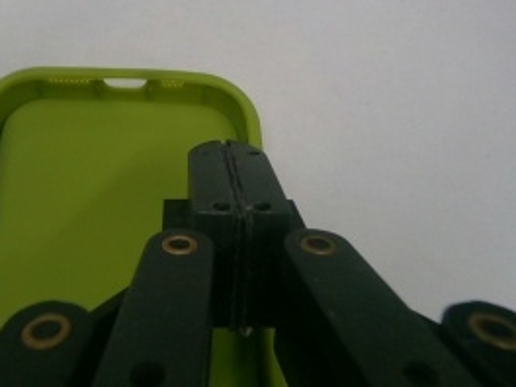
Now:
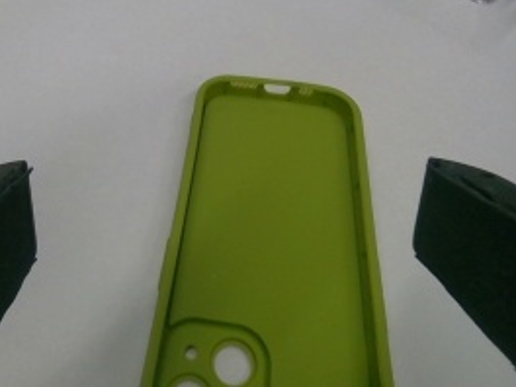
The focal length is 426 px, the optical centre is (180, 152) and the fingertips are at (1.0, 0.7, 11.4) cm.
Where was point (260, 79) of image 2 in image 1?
[95, 70]
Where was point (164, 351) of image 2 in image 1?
out of view
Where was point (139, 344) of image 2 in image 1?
out of view
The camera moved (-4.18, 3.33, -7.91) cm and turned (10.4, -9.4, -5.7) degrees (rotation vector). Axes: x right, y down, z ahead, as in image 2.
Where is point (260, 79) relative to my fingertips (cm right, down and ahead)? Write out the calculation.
Match in image 1: (95, 70)
Lens distortion: small
Corrected for the turn = (95, 70) rotated by (-10.4, 9.4, 5.7) degrees = (171, 145)
Shift in x = 171 - 260 = -89 px
Pixels from centre = 171 - 180 = -9 px
Depth = (focal length × move right - pixels from centre × move ahead) / shift = (426 × (-4.18) - (-9) × (-7.91)) / (-89) = (-1780.68 - 71.19) / (-89) = -1851.87 / (-89) = 20.8 cm
Right of the camera = (x - centre x) × depth / focal length = (260 - 180) × 20.8 / 426 = 3.9 cm
Down from the camera = (y - centre y) × depth / focal length = (79 - 152) × 20.8 / 426 = -3.6 cm
Offset = (right, down, depth) - fingertips = (3.9, -3.6, 20.8) - (1.0, 0.7, 11.4) = (2.9, -4.3, 9.4) cm
Would closing now pinch that exact spot? no
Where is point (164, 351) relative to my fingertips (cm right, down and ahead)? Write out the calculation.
Match in image 1: out of view, so can't triangulate
Depth by eye ≈ 14.4 cm
Right of the camera = (x - centre x) × depth / focal length = (164 - 180) × 14.4 / 426 = -0.5 cm
Down from the camera = (y - centre y) × depth / focal length = (351 - 152) × 14.4 / 426 = 6.7 cm
Offset = (right, down, depth) - fingertips = (-0.5, 6.7, 14.4) - (1.0, 0.7, 11.4) = (-1.5, 6.0, 3.0) cm
Would closing now pinch that exact spot? no
